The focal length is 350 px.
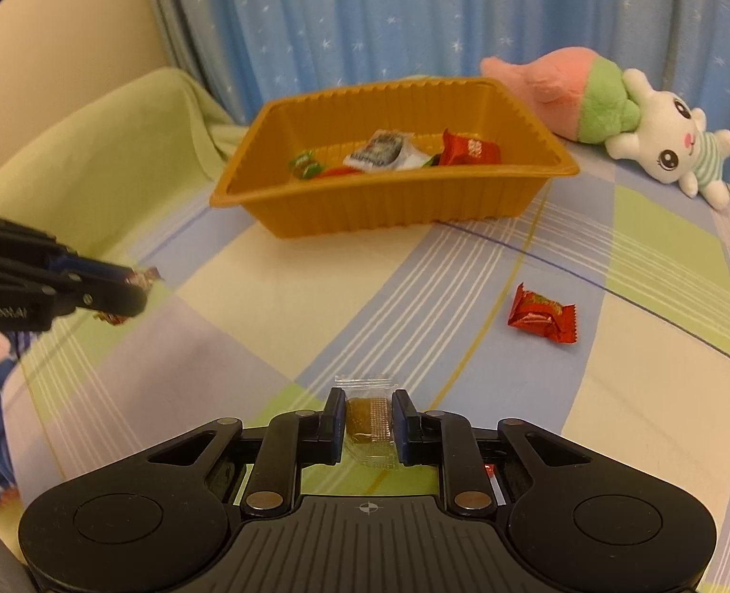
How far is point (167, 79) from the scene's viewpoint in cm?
90.4

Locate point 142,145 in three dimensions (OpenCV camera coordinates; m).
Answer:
(-0.723, -0.499, 0.915)

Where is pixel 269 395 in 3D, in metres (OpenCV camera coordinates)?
(-0.057, 0.058, 0.200)

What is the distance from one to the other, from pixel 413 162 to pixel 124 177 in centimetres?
105.9

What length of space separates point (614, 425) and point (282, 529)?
19.5 centimetres

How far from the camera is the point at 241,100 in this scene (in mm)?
1038

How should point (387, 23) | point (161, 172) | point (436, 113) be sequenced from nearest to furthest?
point (436, 113)
point (387, 23)
point (161, 172)

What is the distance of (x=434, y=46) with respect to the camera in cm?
59.3

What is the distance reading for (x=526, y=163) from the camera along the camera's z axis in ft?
0.888

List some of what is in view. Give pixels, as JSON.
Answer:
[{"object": "clear-wrapped brown candy", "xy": [367, 419]}]

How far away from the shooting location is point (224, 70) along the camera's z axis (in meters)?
0.953

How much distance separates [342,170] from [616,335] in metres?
0.250

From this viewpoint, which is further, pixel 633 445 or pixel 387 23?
pixel 387 23

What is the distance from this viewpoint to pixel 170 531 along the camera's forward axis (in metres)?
0.042

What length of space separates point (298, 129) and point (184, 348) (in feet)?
0.919

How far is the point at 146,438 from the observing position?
184mm

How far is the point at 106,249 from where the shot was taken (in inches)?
36.87

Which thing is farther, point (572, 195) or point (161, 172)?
point (161, 172)
